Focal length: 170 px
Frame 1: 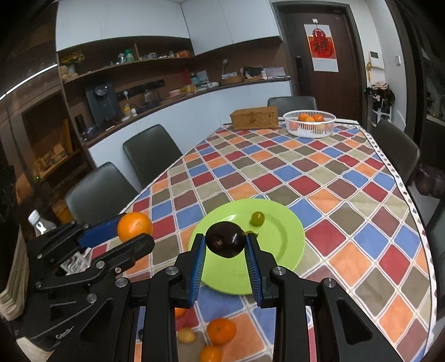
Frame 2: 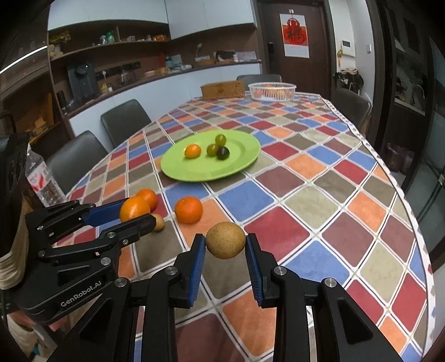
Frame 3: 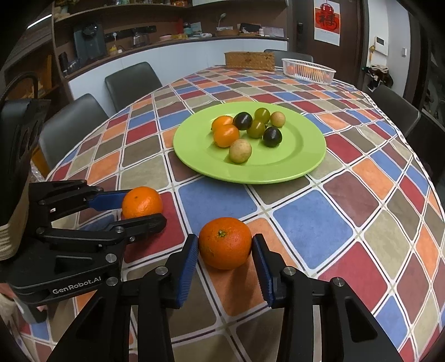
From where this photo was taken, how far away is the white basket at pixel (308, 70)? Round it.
Approximately 20 in.
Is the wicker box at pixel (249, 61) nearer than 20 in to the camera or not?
No.
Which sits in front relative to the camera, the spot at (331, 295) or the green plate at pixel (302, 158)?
The spot at (331, 295).
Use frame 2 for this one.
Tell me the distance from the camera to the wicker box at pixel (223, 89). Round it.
Approximately 34 in.
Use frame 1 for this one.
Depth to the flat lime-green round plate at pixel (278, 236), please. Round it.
Approximately 12 in.
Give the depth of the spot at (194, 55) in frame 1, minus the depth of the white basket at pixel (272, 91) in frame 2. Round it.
33 in.
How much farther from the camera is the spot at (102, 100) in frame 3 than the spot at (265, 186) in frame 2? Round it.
16 in.
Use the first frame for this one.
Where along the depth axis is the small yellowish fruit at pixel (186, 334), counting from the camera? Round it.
Approximately 7 in.
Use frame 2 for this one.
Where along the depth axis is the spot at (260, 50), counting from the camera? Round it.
Approximately 59 in.
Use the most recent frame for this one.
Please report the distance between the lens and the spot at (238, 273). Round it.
Approximately 5 in.
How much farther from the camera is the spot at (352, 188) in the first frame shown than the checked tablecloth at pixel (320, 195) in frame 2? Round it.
4 in.
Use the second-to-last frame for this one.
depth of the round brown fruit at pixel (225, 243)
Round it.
Approximately 4 in.
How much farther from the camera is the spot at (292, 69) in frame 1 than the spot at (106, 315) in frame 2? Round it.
58 in.
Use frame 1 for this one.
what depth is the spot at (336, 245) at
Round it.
Approximately 10 in.
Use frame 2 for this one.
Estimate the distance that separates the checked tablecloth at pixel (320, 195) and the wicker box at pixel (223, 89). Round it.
Approximately 34 in.
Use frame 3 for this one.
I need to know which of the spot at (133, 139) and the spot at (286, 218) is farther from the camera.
The spot at (133, 139).
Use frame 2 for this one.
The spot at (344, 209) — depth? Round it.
Approximately 8 in.
